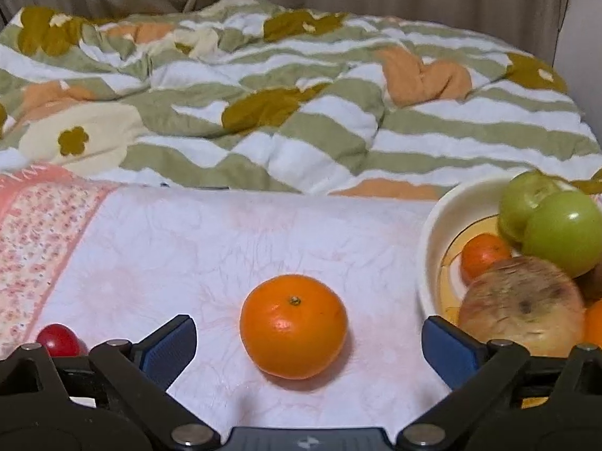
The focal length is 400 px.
A grasp on the orange requires a jaw opening of about 5.7 cm.
Between the bowl and the orange, the more distant from the lens is the bowl.
The real-world distance between the cloth at (x=196, y=261) and the bowl at (x=434, y=240) is approximately 16.1 cm.
